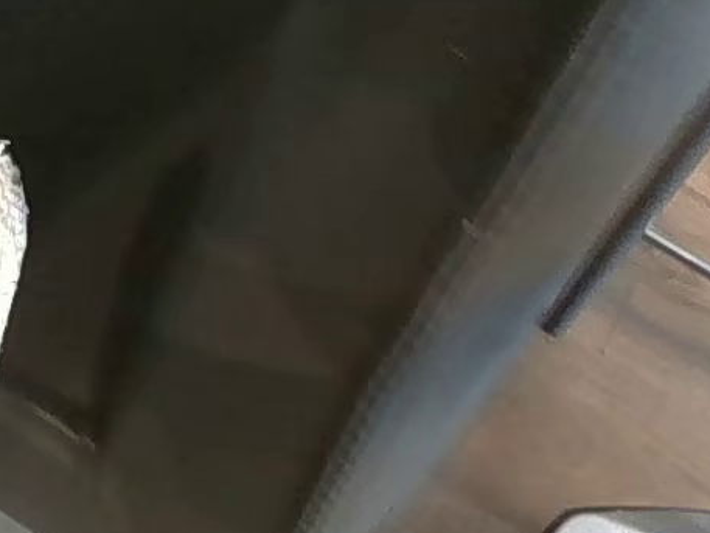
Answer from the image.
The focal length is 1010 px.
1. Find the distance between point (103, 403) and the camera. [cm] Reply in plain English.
The z-distance from the camera to point (103, 403) is 20.3 cm.
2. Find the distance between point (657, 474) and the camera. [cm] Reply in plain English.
The z-distance from the camera to point (657, 474) is 99.8 cm.
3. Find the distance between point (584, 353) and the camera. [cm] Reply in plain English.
The z-distance from the camera to point (584, 353) is 107.5 cm.
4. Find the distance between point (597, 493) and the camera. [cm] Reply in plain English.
The z-distance from the camera to point (597, 493) is 96.1 cm.
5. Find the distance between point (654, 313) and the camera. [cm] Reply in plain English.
The z-distance from the camera to point (654, 313) is 115.1 cm.
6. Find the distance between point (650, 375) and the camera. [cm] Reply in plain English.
The z-distance from the camera to point (650, 375) is 108.3 cm.
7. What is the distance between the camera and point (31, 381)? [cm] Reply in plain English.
Point (31, 381) is at a depth of 20.5 cm.
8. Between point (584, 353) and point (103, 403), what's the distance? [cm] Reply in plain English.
The distance from point (584, 353) to point (103, 403) is 92.1 cm.
